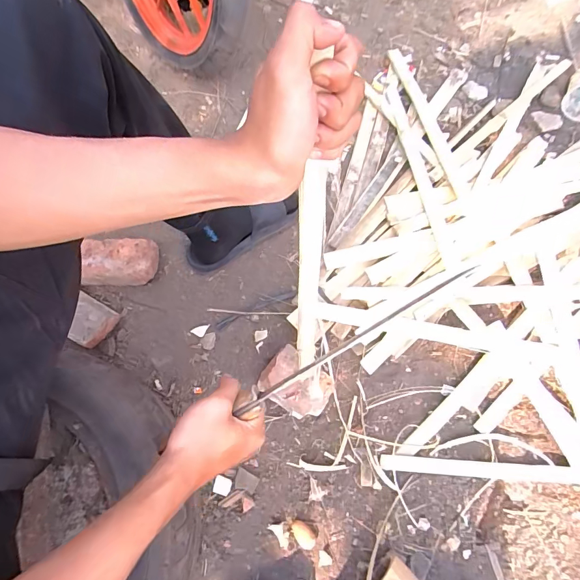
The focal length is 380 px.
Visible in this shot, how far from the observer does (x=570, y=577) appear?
1.999 ft

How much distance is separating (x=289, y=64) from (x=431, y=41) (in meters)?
1.053

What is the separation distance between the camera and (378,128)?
0.905m

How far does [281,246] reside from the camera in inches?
32.34

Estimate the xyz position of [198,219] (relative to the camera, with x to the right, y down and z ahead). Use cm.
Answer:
(-15.7, -12.1, 65.7)

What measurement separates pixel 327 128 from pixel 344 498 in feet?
1.982

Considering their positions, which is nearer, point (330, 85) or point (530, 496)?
point (330, 85)

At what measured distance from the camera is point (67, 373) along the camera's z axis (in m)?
0.544

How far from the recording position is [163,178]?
254 millimetres

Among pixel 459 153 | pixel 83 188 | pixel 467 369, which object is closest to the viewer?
pixel 83 188

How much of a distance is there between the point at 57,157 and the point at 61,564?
27.9 cm

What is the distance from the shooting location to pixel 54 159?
24.9 centimetres

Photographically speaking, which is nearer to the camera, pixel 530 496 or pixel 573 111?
pixel 530 496

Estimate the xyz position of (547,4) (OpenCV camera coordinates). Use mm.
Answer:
(748, -830, 1118)

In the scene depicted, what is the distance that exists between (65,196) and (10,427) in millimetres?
228

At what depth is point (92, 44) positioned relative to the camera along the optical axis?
33.4 centimetres

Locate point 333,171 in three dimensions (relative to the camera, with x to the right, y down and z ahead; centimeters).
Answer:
(9.4, -25.8, 83.8)

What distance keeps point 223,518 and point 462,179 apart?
80.7 centimetres

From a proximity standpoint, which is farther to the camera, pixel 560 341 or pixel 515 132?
pixel 515 132

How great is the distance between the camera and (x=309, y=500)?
64.8 centimetres

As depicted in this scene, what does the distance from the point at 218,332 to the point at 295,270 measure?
20.0cm

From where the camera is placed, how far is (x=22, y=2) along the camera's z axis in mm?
310

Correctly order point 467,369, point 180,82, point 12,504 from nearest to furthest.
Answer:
1. point 12,504
2. point 467,369
3. point 180,82
